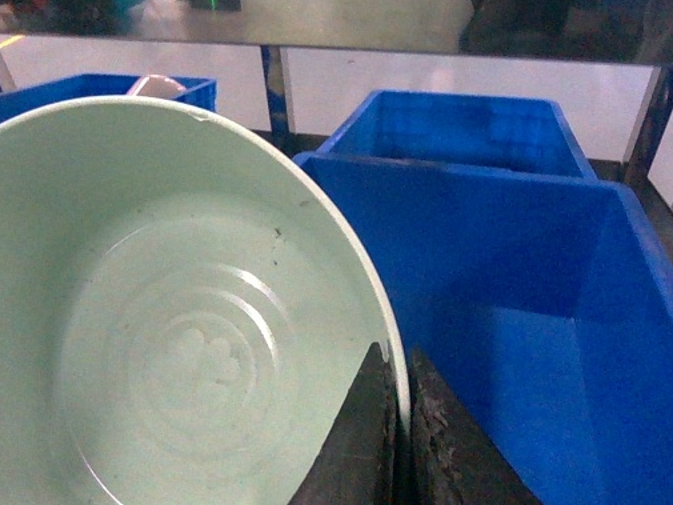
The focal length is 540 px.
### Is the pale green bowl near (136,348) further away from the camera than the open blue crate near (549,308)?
No.

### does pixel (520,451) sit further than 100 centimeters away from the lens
No.

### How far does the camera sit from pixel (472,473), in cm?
6.9 centimeters.

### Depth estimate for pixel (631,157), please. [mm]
889 millimeters.

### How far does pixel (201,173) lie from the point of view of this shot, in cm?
12.4 centimeters.

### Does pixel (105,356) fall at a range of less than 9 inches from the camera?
Yes.

